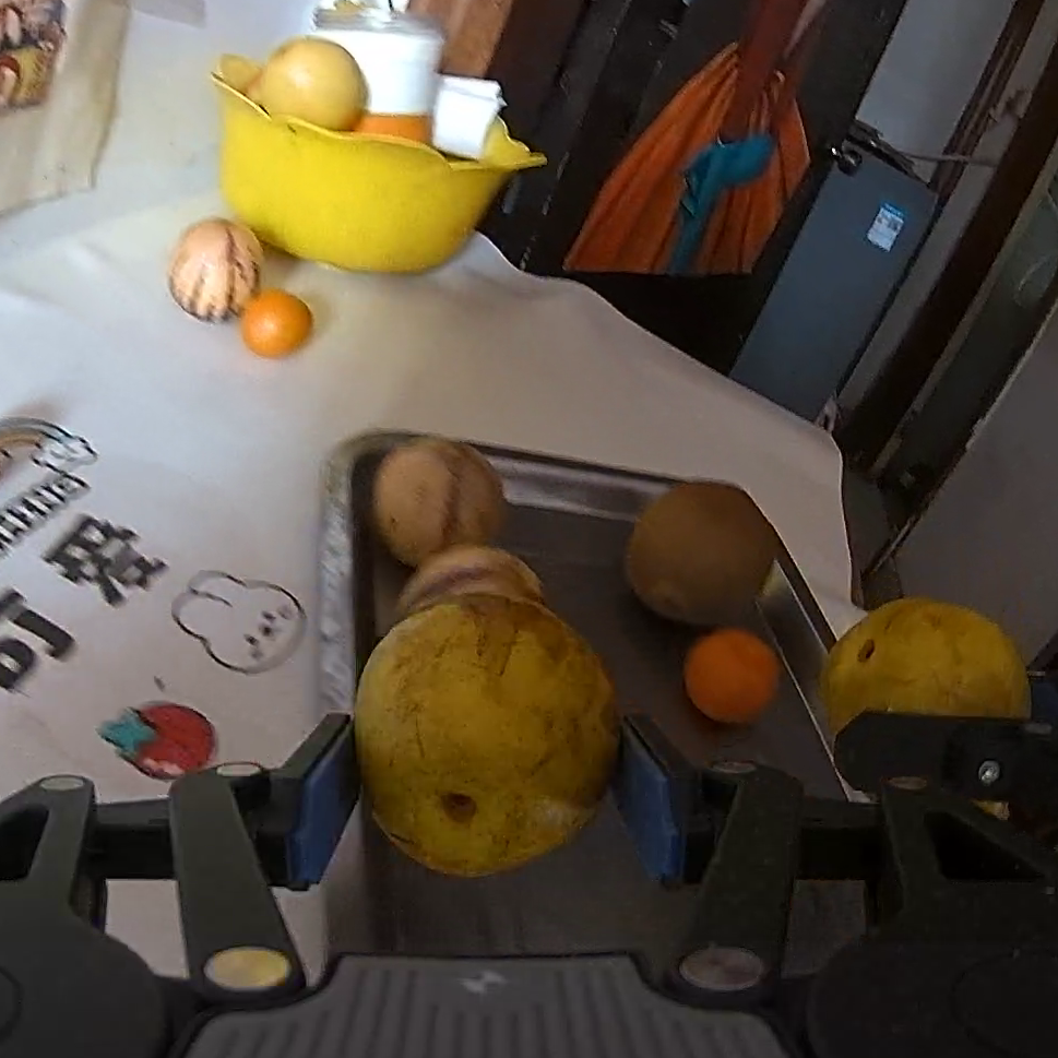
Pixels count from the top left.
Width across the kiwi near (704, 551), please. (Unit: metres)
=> 0.053 m
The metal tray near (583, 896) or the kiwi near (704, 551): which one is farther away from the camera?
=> The kiwi
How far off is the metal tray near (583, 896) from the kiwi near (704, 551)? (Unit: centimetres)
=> 13.5 cm
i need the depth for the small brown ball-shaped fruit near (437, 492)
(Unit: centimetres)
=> 27.2 cm
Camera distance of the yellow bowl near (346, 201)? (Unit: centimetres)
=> 41.2 cm
